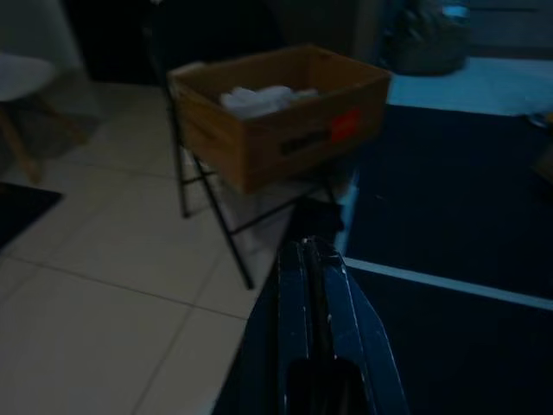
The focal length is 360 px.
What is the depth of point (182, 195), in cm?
118.4
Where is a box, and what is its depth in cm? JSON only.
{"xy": [281, 113], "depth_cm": 67.7}
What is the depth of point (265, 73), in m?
0.955
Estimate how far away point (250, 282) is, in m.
1.013
